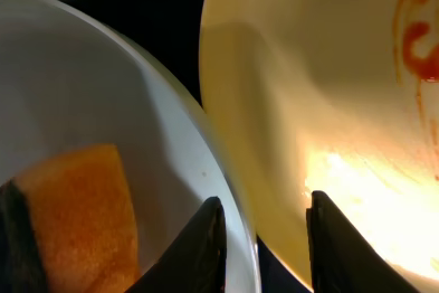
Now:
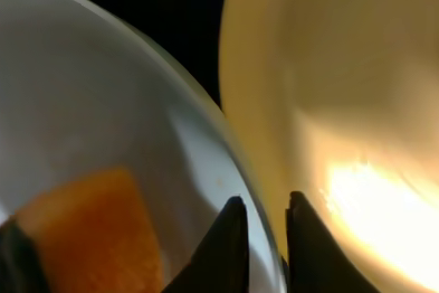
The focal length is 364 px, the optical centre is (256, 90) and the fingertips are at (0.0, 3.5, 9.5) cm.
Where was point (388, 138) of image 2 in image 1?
[351, 128]
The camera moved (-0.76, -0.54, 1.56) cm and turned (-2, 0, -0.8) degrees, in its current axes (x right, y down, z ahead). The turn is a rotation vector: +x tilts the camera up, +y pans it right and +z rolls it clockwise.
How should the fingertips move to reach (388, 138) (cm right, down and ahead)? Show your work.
Same point in image 1: (351, 128)
Lens distortion: small
Corrected for the turn = (351, 128) rotated by (2, 0, 0.8) degrees = (350, 117)
Parallax in x = 350 - 388 = -38 px
Pixels from centre = 350 - 256 = 94 px
Depth = (focal length * move right - pixels from centre * move ahead) / parallax = (364 * (-0.76) - 94 * 1.56) / (-38) = (-276.64 - 146.64) / (-38) = -423.28 / (-38) = 11.1 cm
Right of the camera = (x - centre x) * depth / focal length = (388 - 256) * 11.1 / 364 = 4.0 cm
Down from the camera = (y - centre y) * depth / focal length = (138 - 90) * 11.1 / 364 = 1.5 cm
From the fingertips = (right, down, depth) - fingertips = (4.0, 1.5, 11.1) - (0.0, 3.5, 9.5) = (4.0, -2.0, 1.6) cm
Between the fingers? no
